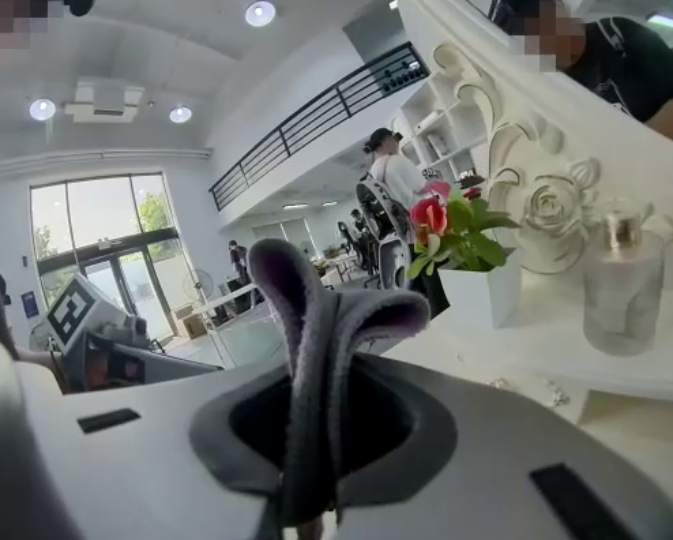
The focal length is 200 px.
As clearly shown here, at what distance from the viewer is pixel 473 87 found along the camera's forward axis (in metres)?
0.16

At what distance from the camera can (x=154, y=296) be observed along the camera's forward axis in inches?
153.27

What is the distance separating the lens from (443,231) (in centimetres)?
17.9

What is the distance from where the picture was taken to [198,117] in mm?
3961

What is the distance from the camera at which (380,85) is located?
9.115ft

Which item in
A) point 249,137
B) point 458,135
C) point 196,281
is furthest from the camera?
point 196,281

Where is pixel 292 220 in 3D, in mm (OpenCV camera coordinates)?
(-1293, -1448, 5785)

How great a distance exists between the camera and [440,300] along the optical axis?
55.91 inches

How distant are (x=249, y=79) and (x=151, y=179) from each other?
3.55 m

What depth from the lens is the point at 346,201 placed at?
18.146 ft

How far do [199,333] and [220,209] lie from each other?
3380mm

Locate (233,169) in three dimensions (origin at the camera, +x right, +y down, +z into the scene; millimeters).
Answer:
(-2623, -2533, 4512)

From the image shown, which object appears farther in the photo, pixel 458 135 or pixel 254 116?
pixel 254 116

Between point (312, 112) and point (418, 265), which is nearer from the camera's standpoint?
point (418, 265)

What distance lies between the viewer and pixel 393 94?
8.703 feet

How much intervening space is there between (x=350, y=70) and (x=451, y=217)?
4.37 meters

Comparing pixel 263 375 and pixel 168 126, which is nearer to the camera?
pixel 263 375

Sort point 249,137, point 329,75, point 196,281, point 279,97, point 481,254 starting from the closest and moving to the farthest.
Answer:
point 481,254 < point 329,75 < point 279,97 < point 249,137 < point 196,281

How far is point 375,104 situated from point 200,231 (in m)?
5.01

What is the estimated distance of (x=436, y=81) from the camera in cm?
114.4

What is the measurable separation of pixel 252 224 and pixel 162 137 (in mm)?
3522

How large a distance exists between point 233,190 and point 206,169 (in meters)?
1.33

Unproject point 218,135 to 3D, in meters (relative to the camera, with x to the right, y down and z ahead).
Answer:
(-3.075, -3.476, 4.231)
